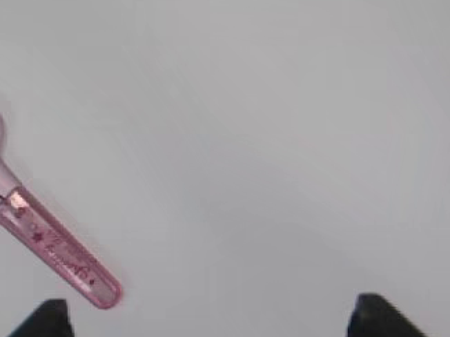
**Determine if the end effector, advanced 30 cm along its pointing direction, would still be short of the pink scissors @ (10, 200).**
No

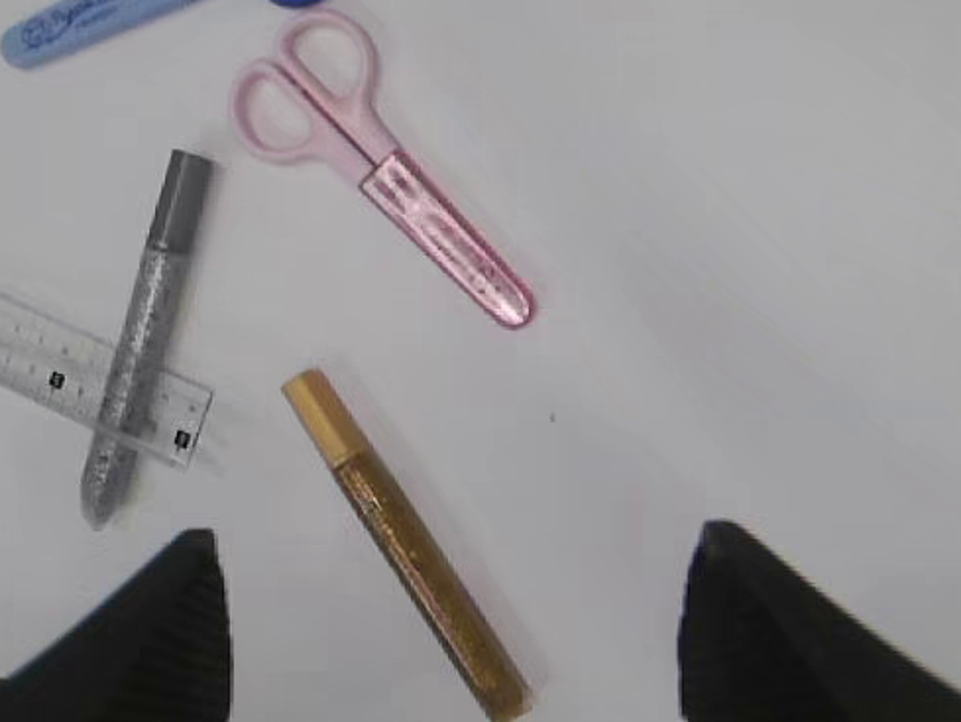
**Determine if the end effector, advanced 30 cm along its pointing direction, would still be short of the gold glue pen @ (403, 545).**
No

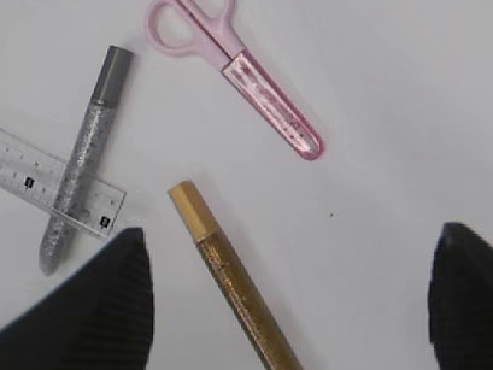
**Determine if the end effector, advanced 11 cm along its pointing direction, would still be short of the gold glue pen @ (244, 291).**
Yes

